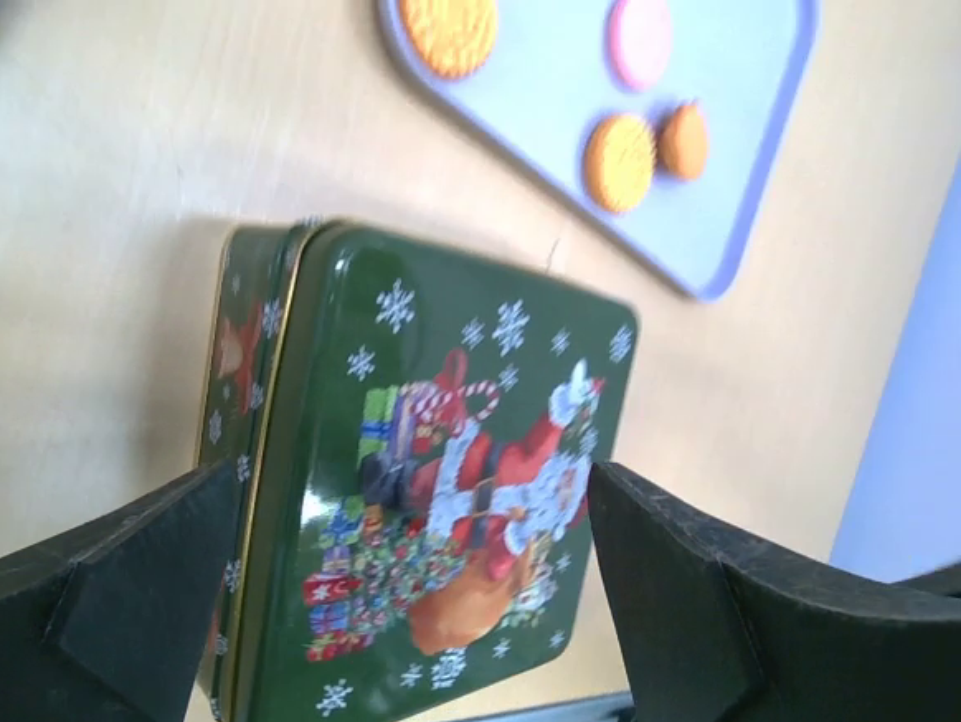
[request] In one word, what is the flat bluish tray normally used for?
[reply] Carrying
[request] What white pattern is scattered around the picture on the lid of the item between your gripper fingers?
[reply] Snowflakes
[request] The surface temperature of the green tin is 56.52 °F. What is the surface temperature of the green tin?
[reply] 56.52 °F
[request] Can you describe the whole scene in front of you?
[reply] Your two dark gripper fingers are on either side of a green, Christmas-themed tin showing Santa with a sack and presents. Behind it, a pale bluish tray holds a few round orange and pink items. Both rest on a light-coloured surface.
[request] how far ahead of the gripper tips is the tin at pixel [433, 494] along its axis
Give it in centimeters. Tell me briefly.
[reply] The tin at pixel [433, 494]: 3.3 centimetres.
